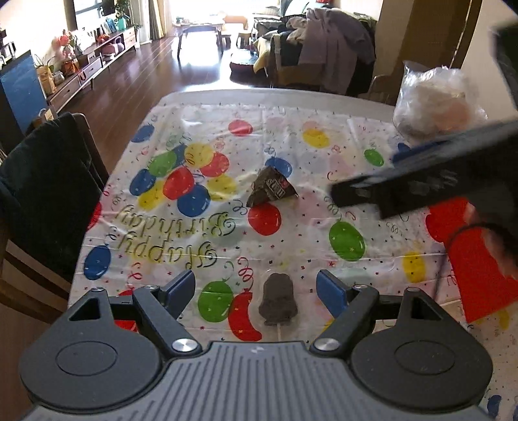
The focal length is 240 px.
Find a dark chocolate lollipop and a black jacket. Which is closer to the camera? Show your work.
Dark chocolate lollipop: pixel (277, 300), depth ≈ 23.1 cm
Black jacket: pixel (49, 194), depth ≈ 36.7 cm
Comparison: 23.1 < 36.7
Closer: dark chocolate lollipop
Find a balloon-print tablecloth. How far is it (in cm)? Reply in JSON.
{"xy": [291, 246], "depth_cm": 27.0}
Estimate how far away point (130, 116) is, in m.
1.806
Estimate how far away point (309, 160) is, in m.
0.359
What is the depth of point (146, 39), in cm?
323.2
